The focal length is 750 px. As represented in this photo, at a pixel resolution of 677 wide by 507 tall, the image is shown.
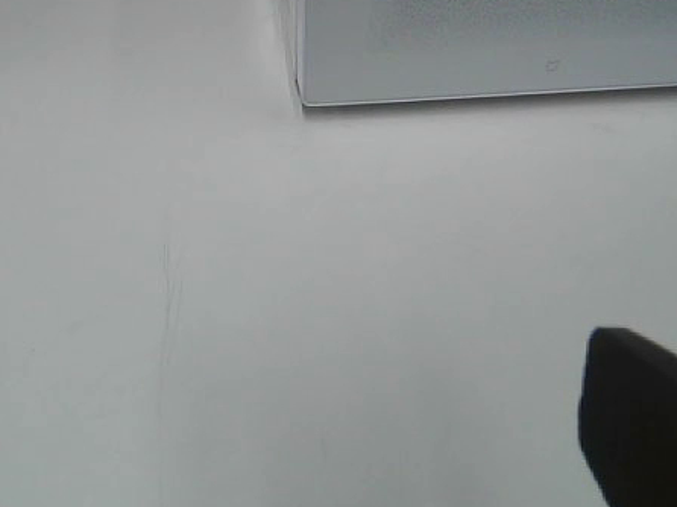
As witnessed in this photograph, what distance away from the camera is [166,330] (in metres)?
0.426

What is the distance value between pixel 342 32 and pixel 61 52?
0.247 meters

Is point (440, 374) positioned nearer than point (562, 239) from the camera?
Yes

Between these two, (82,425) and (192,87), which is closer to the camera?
(82,425)

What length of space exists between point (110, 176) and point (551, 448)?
1.042ft

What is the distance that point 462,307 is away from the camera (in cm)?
44.4

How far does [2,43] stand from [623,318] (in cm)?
49.8

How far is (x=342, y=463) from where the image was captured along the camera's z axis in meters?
0.383

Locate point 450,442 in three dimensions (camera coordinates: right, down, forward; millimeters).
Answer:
(56, 95, 393)

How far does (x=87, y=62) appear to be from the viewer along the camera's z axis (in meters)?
0.571

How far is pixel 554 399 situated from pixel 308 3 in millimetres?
272

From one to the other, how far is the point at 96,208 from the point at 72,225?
19 millimetres

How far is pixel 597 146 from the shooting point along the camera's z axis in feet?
1.736

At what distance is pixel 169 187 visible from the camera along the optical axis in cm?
49.3

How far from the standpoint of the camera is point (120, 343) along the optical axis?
0.419 m

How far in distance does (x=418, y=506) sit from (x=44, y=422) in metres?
0.194

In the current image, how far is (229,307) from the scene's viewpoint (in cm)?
43.7

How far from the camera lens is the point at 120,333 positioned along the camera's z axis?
42.3 cm

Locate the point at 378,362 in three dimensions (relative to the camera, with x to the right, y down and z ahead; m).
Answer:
(0.022, 0.059, 0.419)

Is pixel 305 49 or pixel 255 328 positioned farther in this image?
pixel 305 49

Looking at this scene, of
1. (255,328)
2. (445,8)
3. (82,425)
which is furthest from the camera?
(445,8)

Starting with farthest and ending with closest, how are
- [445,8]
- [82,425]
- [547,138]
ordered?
[547,138] → [445,8] → [82,425]

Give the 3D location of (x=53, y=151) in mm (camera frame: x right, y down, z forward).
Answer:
(-199, -71, 510)
